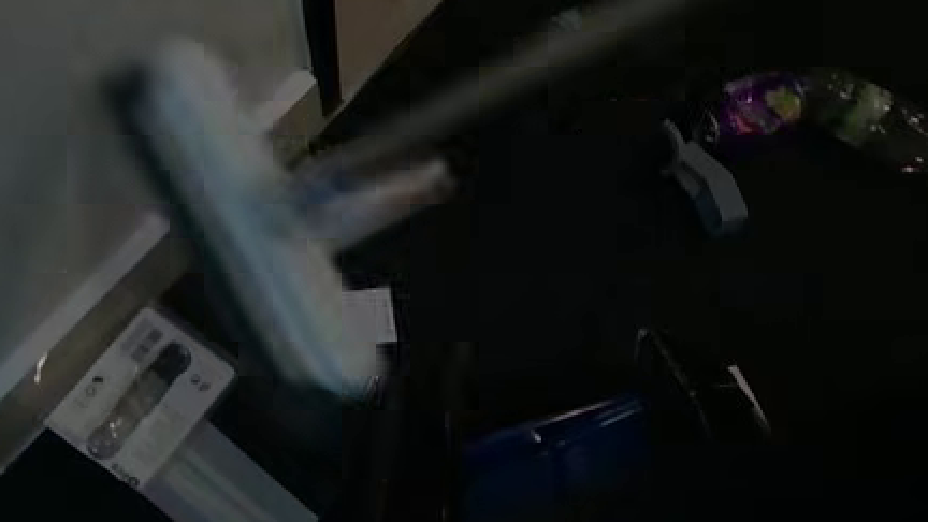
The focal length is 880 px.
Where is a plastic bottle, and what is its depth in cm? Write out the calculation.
Position in the image: (858, 110)
Endpoints: (877, 156), (904, 102)
Size in pixels = √((904 - 877)² + (156 - 102)²) = 60 px
True size ≈ 5.2 cm
Depth = focal length × true size / size in pixels = 880 × 5.2 / 60 = 76.3 cm
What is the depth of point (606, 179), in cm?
76.8
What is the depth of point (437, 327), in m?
0.702
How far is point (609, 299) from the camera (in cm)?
72.7
